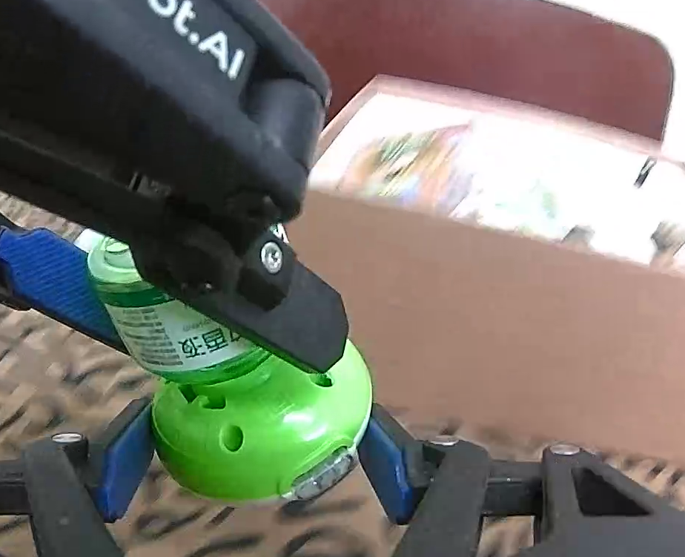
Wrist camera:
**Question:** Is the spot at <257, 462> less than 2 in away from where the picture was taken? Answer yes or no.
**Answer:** no

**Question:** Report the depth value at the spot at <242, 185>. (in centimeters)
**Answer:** about 6.8 cm

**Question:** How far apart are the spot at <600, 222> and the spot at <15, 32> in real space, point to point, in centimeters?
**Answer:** about 32.8 cm

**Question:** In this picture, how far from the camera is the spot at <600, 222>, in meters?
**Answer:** about 0.311 m

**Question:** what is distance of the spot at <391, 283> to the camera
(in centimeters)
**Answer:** about 24.3 cm

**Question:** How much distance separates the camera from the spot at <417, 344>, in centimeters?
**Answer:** about 25.6 cm

